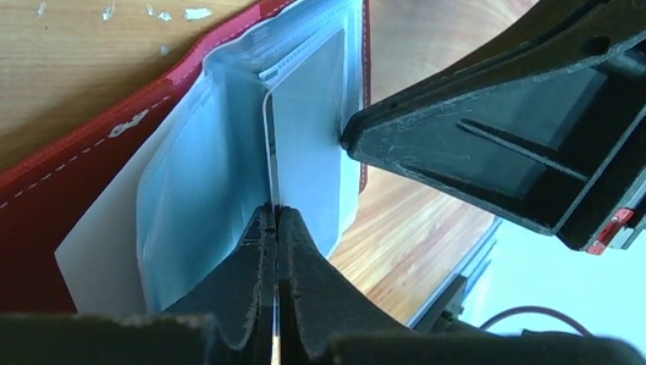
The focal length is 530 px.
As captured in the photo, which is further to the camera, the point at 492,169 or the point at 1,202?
the point at 492,169

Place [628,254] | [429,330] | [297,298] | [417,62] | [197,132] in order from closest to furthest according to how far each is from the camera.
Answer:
[297,298]
[197,132]
[417,62]
[429,330]
[628,254]

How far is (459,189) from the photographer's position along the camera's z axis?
0.185m

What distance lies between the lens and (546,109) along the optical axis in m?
0.179

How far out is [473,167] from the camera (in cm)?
18.7

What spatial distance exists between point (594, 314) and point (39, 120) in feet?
2.470

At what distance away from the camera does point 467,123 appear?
17.5cm

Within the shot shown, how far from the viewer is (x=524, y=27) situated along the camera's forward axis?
0.184m

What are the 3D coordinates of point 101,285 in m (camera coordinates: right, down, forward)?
(-0.047, 0.022, 0.110)

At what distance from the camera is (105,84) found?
0.106 m

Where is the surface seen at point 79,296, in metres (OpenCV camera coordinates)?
(-0.050, 0.023, 0.106)

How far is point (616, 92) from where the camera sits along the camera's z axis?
0.177m

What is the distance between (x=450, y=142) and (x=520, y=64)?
0.108 feet

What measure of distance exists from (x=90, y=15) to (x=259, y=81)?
0.143ft

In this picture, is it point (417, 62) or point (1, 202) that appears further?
point (417, 62)

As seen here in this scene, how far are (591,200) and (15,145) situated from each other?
0.571 ft

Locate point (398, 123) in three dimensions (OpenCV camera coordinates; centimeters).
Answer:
(2.4, -1.9, 17.1)

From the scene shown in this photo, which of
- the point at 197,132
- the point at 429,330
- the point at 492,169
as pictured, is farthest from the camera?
the point at 429,330

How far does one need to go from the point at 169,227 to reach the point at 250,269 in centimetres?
3.6

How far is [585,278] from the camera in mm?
707

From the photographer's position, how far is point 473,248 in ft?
1.992
